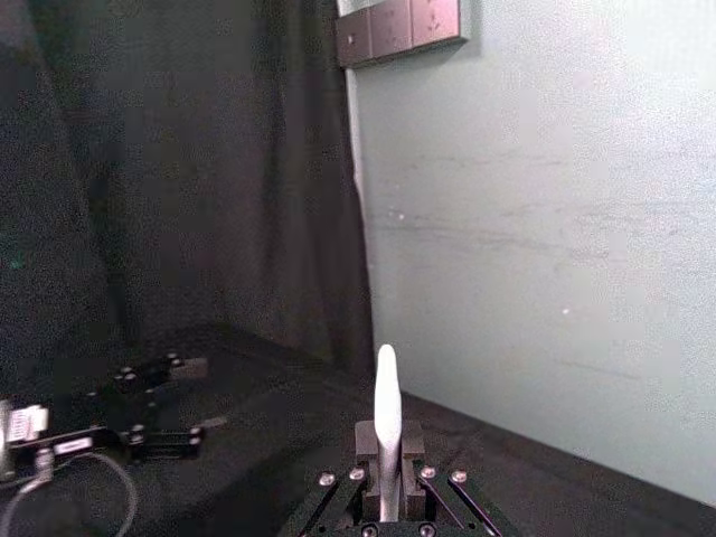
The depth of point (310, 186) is 35.7 inches.
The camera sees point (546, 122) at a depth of 26.4 inches.
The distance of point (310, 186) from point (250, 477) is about 23.6 inches.
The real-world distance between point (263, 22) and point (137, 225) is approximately 17.1 inches.
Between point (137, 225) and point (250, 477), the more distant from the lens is point (137, 225).
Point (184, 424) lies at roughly 21.4 inches from the camera.
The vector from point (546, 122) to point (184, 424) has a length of 26.3 inches.
